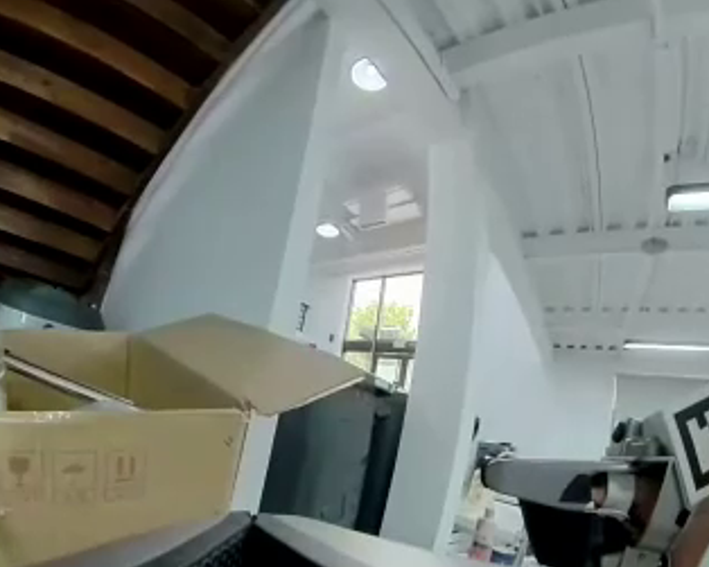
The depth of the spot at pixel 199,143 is 1642 mm.
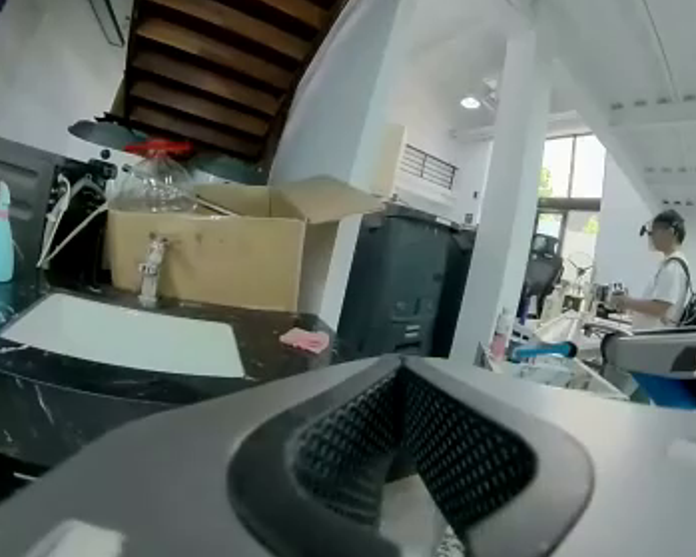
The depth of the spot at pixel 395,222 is 1343 mm.
